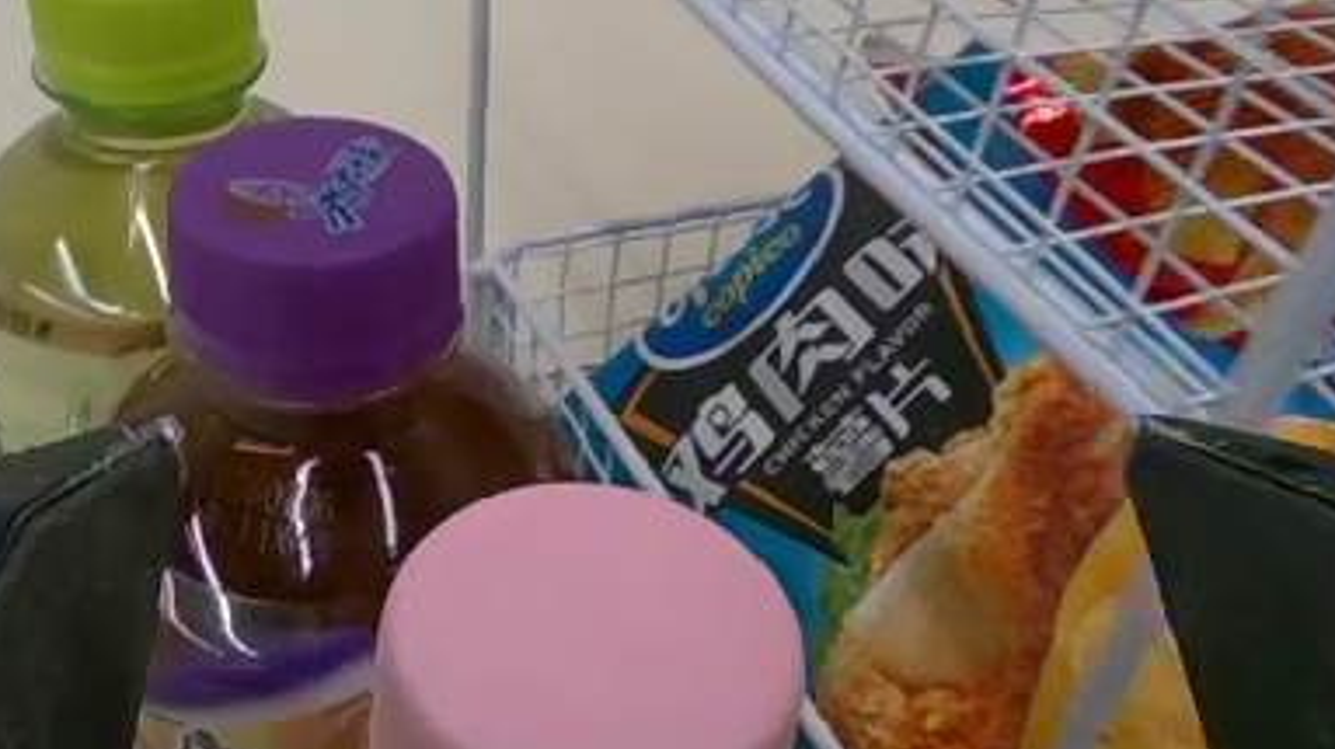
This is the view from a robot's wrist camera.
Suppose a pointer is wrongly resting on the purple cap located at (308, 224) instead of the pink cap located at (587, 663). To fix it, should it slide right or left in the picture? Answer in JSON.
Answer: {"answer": "right"}
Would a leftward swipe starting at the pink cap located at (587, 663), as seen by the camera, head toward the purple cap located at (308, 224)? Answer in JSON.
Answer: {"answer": "yes"}
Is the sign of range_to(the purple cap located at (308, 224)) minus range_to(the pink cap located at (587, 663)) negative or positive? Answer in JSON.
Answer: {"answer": "positive"}
